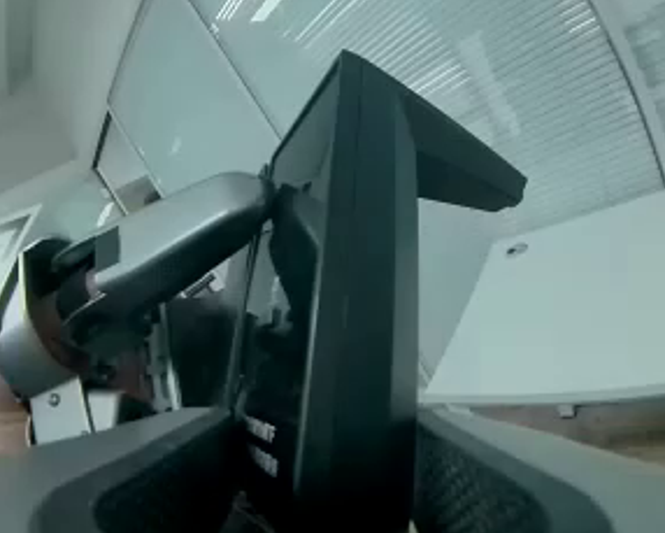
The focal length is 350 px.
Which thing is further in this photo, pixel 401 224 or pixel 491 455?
pixel 401 224

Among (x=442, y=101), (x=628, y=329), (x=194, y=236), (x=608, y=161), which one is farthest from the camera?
(x=442, y=101)

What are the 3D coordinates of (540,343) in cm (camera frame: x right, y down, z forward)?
(40.1, 15.2, 61.8)

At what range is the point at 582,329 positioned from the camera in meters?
0.576

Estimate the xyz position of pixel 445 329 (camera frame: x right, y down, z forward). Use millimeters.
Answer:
(466, 263, 1413)

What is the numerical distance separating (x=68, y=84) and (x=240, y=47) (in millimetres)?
1980

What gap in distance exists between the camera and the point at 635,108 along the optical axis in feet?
2.200

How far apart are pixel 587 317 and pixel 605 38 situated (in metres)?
0.671

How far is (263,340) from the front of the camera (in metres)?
0.117

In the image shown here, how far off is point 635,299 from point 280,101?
125.7 cm

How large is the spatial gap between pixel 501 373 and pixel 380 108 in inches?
25.21

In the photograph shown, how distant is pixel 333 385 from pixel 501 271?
0.925m

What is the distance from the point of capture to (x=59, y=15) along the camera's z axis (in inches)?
68.47

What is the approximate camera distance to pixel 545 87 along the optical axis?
0.773 metres

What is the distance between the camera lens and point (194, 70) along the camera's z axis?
1.390 metres

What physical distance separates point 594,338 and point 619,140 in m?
0.569

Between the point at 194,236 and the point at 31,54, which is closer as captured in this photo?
the point at 194,236

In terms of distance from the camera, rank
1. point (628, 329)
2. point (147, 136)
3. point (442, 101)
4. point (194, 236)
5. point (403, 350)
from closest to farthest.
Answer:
point (403, 350) < point (194, 236) < point (628, 329) < point (442, 101) < point (147, 136)

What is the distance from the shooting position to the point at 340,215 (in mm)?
104

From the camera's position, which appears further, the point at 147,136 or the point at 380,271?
the point at 147,136

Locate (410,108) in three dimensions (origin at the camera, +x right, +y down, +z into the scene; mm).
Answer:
(30, -61, 127)

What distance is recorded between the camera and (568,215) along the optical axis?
91.6cm

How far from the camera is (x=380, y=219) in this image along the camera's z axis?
108 millimetres
